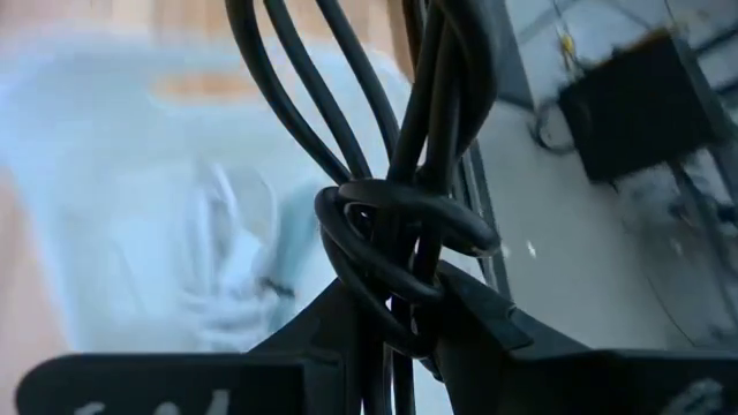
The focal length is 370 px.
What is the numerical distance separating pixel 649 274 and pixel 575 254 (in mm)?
647

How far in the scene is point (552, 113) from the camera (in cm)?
207.5

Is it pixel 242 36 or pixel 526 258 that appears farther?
pixel 526 258

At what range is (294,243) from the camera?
0.665 feet

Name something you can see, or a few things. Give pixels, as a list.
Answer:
- white cable [232,235]

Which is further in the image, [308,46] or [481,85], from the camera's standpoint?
[308,46]

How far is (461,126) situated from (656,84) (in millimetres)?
2230

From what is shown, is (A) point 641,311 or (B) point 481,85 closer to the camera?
(B) point 481,85

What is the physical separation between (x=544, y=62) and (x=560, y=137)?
54.8cm

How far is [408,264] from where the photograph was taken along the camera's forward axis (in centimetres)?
8.4

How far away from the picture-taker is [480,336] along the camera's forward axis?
69 mm

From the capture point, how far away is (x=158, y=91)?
0.639 ft

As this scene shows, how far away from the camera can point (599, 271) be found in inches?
70.38

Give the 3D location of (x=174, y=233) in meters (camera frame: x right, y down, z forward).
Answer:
(-0.092, 0.012, 0.177)

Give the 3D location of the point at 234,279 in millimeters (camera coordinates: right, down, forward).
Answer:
(-65, 35, 182)

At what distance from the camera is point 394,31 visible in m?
0.309

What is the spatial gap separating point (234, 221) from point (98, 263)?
60 millimetres

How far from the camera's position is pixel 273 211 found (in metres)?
0.205
